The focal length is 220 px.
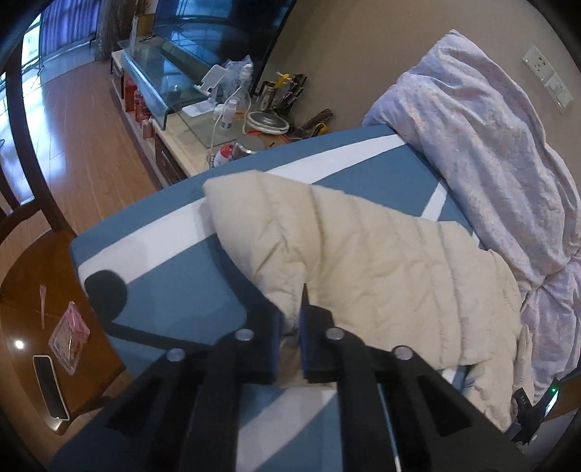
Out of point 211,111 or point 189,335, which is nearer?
point 189,335

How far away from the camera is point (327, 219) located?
15.5 centimetres

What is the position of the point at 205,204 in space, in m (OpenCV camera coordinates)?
(-0.060, -0.024, 0.150)

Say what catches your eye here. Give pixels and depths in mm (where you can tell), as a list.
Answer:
- phone (49, 385)
- lilac flowered quilt (490, 145)
- pink packet (69, 341)
- cluttered TV cabinet (225, 109): 544 mm
- wooden table (22, 301)

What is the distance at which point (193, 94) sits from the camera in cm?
66.1

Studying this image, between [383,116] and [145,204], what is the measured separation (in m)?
0.46

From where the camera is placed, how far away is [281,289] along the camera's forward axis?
10.7cm

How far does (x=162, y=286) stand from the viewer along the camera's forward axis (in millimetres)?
113

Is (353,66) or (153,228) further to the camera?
(353,66)

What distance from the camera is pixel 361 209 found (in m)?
0.18

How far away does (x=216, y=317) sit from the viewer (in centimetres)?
11.8

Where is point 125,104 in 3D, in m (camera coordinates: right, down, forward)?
(-1.002, -0.817, 0.904)

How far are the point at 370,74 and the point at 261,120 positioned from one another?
37.4 cm

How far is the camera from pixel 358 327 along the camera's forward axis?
0.434ft

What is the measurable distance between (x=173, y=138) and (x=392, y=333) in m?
0.80

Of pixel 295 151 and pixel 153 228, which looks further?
pixel 295 151

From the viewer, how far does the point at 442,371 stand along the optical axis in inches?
6.24

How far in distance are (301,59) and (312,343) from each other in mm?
832
